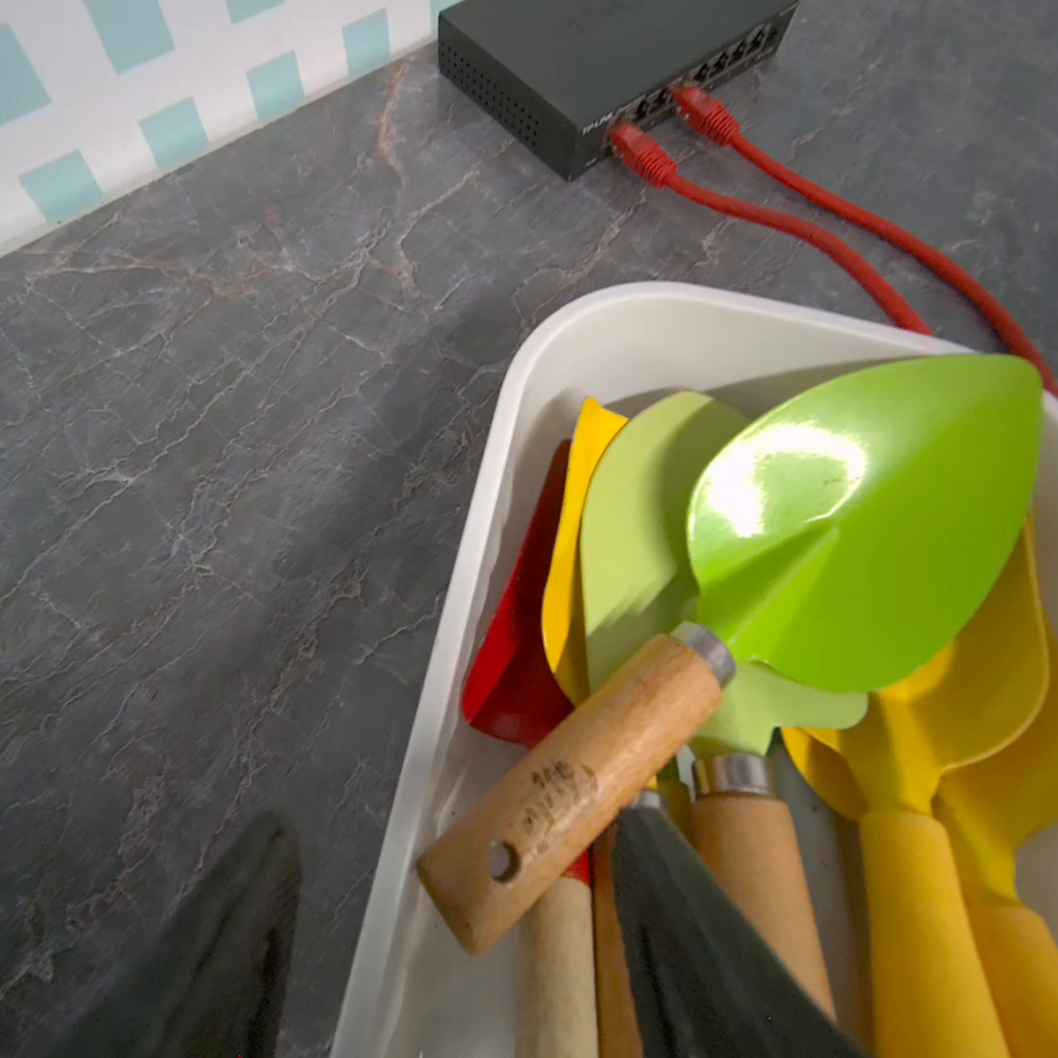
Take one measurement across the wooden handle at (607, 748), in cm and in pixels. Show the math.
True span: about 8.3 cm
Endpoints: (442, 915), (699, 657)
Span in pixels = sqrt((699 - 442)^2 + (915 - 657)^2) = 364 px
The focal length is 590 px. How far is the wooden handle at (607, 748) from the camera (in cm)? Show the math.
Distance from the camera = focal length * true span / span in pixels = 590 * 8.3 / 364 = 13.5 cm
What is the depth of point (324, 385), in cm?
23.4
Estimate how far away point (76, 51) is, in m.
0.258
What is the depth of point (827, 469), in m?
0.163
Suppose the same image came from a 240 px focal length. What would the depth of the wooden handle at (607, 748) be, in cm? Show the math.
Distance from the camera = focal length * true span / span in pixels = 240 * 8.3 / 364 = 5.5 cm
